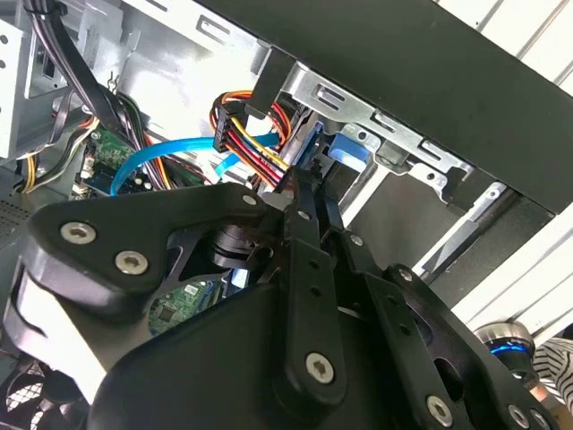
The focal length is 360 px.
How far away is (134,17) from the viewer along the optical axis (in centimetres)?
22.5

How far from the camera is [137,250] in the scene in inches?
2.89

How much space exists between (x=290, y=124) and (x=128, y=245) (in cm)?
15.6

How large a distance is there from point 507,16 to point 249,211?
27.5 centimetres

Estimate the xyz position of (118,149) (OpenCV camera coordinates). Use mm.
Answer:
(-149, -58, 317)

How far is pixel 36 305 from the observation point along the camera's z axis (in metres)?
0.070

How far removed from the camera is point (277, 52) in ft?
0.410

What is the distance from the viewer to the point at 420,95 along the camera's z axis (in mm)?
123

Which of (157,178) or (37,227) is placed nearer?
(37,227)

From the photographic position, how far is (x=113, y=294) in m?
0.064

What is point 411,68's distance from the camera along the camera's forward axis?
0.119 m

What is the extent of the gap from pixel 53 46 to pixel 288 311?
0.580 feet

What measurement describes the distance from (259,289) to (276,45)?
3.26 inches

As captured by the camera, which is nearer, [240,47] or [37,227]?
[37,227]

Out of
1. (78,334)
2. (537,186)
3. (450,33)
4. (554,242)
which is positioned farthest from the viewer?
(554,242)

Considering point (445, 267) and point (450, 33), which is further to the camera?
point (445, 267)

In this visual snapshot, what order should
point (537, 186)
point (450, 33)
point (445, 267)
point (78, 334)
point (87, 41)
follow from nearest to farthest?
point (78, 334), point (450, 33), point (537, 186), point (445, 267), point (87, 41)

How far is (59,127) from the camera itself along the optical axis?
9.45 inches

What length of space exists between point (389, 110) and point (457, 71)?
0.025 meters

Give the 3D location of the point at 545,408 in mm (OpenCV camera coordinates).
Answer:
(61, 45, 82)

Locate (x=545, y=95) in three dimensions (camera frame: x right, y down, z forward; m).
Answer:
(0.090, -0.040, 0.120)

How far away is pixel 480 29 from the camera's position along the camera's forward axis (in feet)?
0.872

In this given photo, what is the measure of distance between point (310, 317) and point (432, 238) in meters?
0.118
